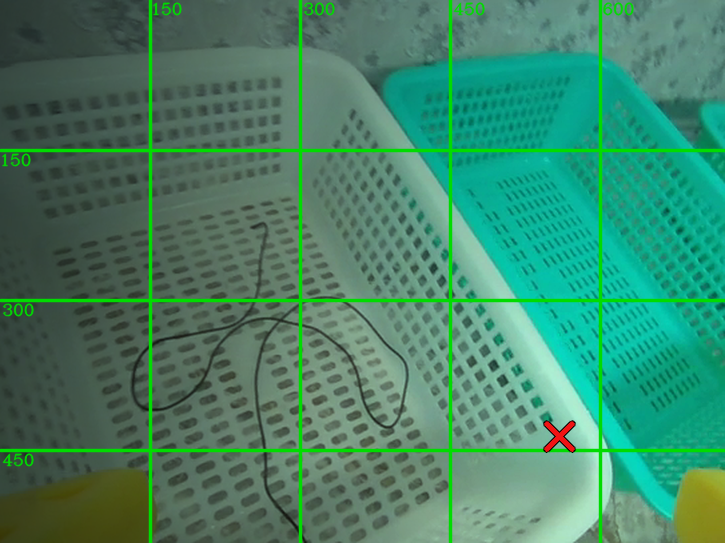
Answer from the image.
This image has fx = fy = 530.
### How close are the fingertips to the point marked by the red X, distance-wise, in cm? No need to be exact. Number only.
21

